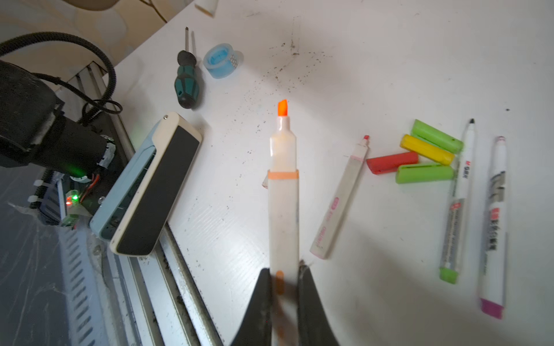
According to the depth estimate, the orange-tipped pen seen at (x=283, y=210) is 82 mm from the camera.
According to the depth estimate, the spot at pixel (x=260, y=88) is 273 mm from the camera.
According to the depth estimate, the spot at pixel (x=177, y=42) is 385 mm from the camera.
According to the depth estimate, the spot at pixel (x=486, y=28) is 215 mm from the camera.
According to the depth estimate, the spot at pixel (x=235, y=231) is 200 mm from the camera.
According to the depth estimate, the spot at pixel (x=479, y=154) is 168 mm from the camera.
